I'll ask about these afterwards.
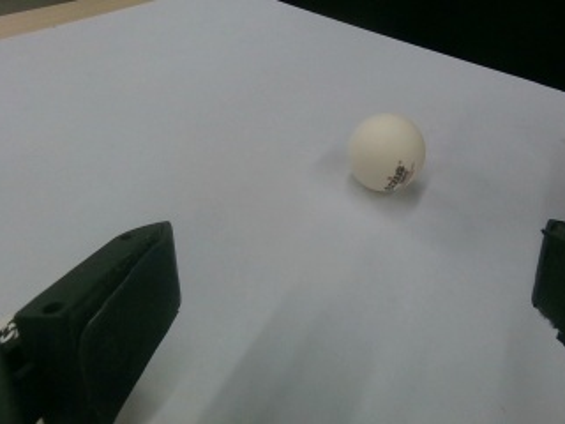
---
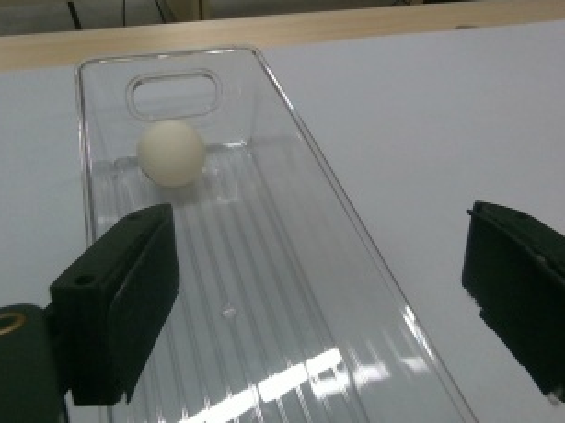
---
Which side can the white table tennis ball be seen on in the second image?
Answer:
Left
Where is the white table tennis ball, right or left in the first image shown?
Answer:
Right
